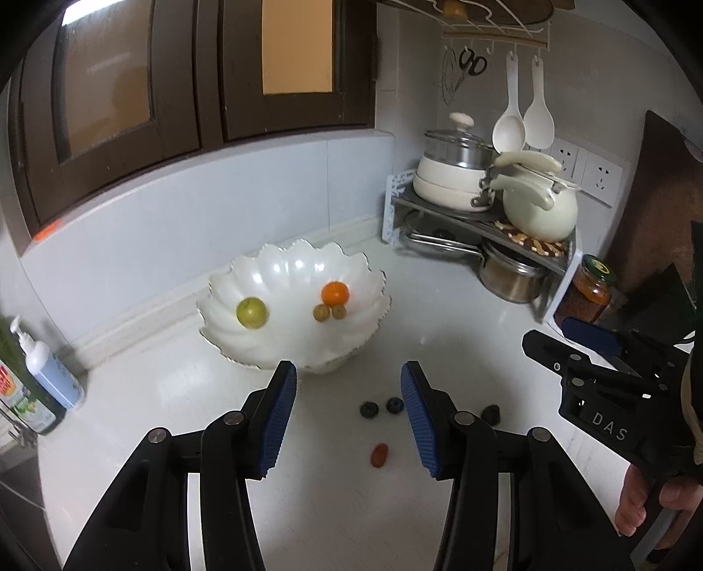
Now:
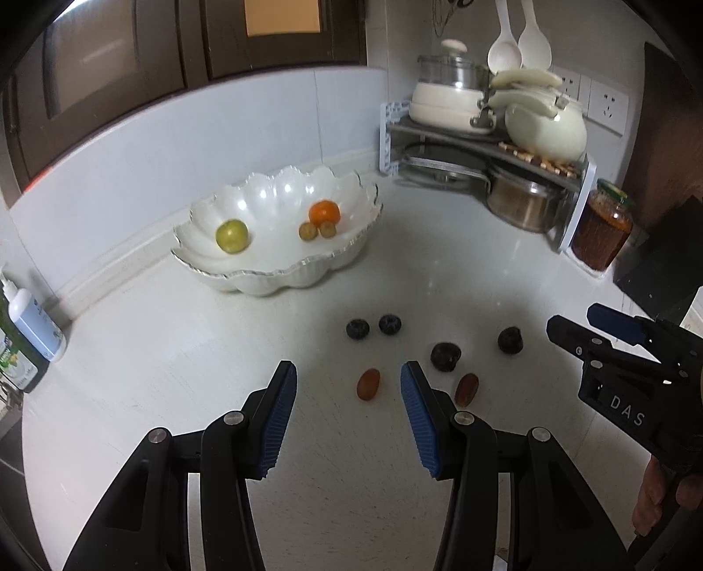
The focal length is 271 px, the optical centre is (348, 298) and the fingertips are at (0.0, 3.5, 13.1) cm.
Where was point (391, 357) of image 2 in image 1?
[396, 432]
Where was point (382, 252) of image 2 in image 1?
[386, 332]
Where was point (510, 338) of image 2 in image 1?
[492, 415]
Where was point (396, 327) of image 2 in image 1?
[400, 408]
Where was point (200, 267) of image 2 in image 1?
[223, 343]
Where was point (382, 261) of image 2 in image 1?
[387, 343]
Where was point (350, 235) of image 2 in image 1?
[360, 318]
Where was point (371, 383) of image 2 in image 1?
[382, 454]
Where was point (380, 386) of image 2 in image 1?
[389, 456]
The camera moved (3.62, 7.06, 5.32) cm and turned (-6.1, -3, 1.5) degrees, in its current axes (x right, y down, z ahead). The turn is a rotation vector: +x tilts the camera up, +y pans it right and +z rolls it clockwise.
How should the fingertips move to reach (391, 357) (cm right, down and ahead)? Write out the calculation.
Match in image 1: (396, 432)
Lens distortion: too large to triangulate
Depth ≈ 24.9 cm
Right of the camera ≈ 4.1 cm
Down from the camera ≈ 5.6 cm
Offset = (right, down, depth) - fingertips = (4.1, 5.6, 24.9) - (0.0, 3.5, 13.1) = (4.1, 2.1, 11.8) cm
Between the fingers? no
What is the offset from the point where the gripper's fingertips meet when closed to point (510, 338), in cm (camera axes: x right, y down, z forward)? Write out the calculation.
Match in image 1: (492, 415)
Lens distortion: too large to triangulate
Depth ≈ 22.9 cm
Right of the camera ≈ 16.0 cm
Down from the camera ≈ 4.0 cm
Offset = (right, down, depth) - fingertips = (16.0, 4.0, 22.9) - (0.0, 3.5, 13.1) = (16.0, 0.5, 9.8) cm
Between the fingers? no
